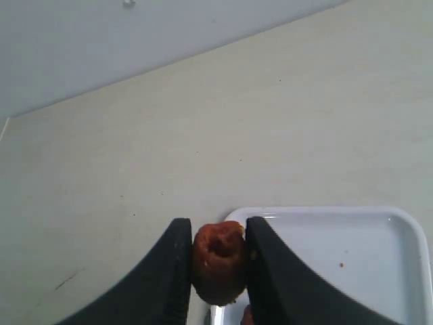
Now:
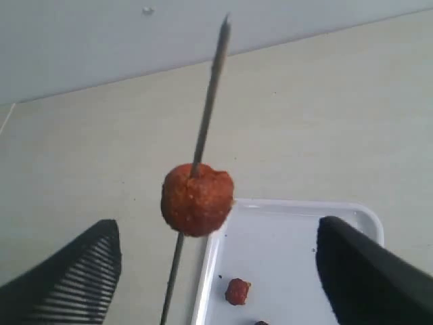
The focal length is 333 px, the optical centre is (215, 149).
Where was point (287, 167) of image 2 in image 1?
[302, 167]
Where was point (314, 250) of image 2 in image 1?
[342, 265]
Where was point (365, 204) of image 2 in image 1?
[399, 206]
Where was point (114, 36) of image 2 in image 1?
[97, 36]
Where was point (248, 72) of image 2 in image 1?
[248, 61]
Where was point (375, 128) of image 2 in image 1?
[403, 112]
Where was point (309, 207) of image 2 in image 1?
[332, 214]
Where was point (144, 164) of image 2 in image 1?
[142, 175]
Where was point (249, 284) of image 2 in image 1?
hidden
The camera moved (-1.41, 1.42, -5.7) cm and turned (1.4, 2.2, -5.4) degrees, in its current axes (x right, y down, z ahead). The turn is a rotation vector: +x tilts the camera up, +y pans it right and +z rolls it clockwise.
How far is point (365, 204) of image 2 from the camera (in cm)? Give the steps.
Same point in image 1: (399, 206)
Lens distortion: small
Without the rotation = (399, 206) rotated by (-1.4, -2.2, 5.4) degrees = (377, 229)
Shift in y = 229 - 204 = 25 px
Pixels from centre = 229 - 149 = 80 px
Depth = (focal length * move down - pixels from centre * move ahead) / shift = (333 * 1.42 - 80 * (-5.7)) / 25 = (472.86 - (-456)) / 25 = 928.86 / 25 = 37.2 cm
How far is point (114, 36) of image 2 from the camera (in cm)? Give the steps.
Same point in image 1: (97, 36)
Lens distortion: small
Without the rotation = (97, 36) rotated by (-1.4, -2.2, 5.4) degrees = (94, 32)
Shift in x = 94 - 114 = -20 px
Pixels from centre = 94 - 215 = -121 px
Depth = (focal length * move right - pixels from centre * move ahead) / shift = (333 * (-1.41) - (-121) * (-5.7)) / (-20) = (-469.53 - 689.7) / (-20) = -1159.23 / (-20) = 58.0 cm
